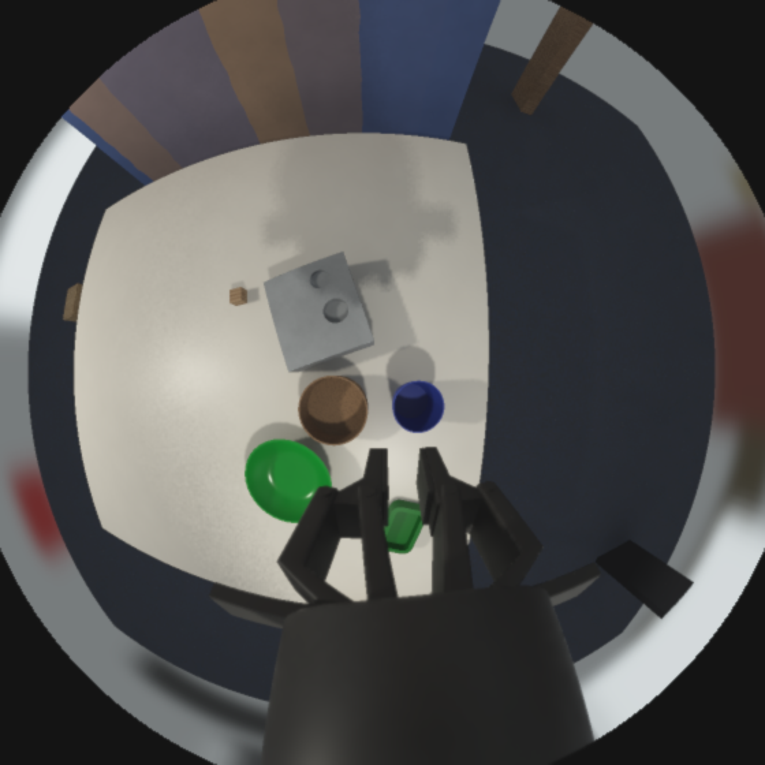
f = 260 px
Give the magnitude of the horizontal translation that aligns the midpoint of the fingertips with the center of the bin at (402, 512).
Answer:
173 millimetres.
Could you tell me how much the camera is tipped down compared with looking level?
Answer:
87°.
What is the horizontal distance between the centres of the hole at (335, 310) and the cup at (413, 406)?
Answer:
136 millimetres.
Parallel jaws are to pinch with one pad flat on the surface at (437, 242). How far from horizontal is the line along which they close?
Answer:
90°.
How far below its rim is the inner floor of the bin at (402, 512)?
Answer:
15 millimetres.
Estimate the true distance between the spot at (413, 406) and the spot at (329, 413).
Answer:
105 millimetres.
